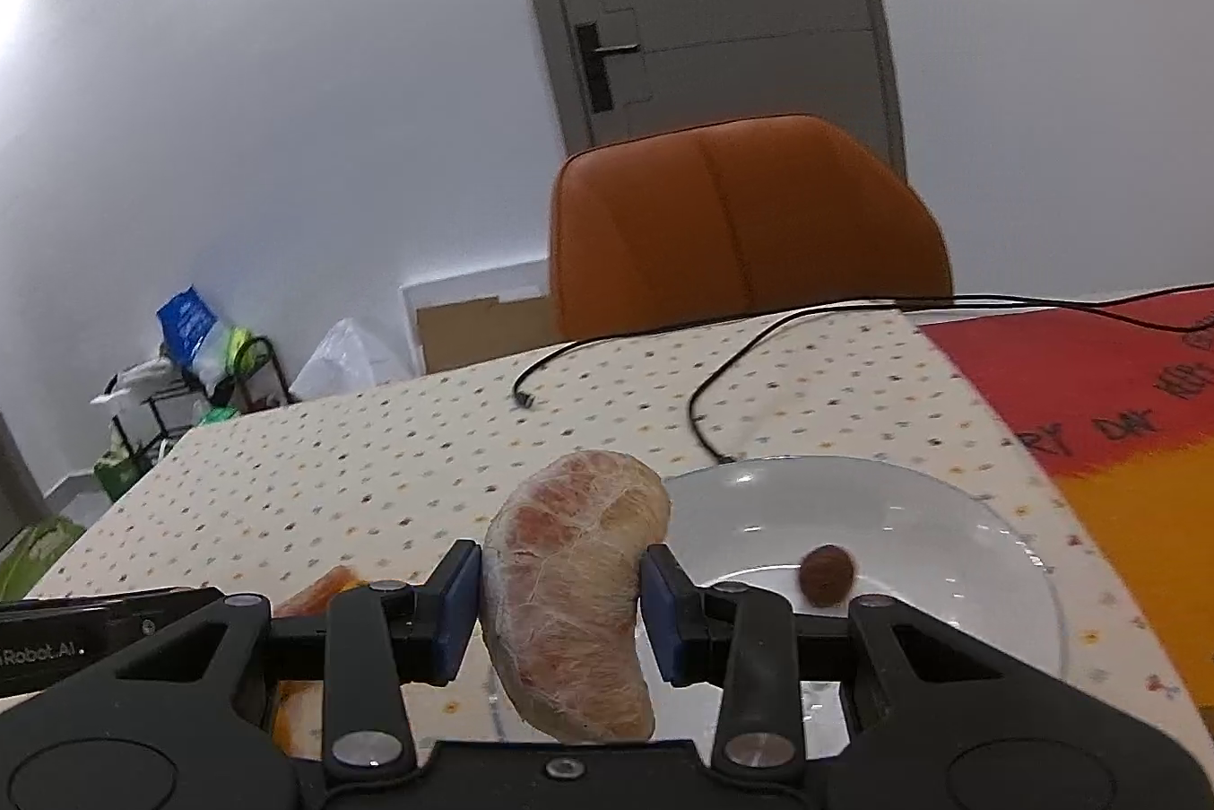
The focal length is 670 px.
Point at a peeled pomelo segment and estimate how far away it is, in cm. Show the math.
Position in the image: (574, 594)
Edges: (480, 589), (635, 600)
Size in the image = sqrt((635 - 480)**2 + (600 - 589)**2) = 155 px
Real size ~ 2.8 cm
Depth = focal length * real size / size in the image = 670 * 2.8 / 155 = 12.1 cm
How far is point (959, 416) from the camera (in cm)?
35.2
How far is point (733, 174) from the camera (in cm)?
70.6
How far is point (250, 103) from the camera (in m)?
1.60
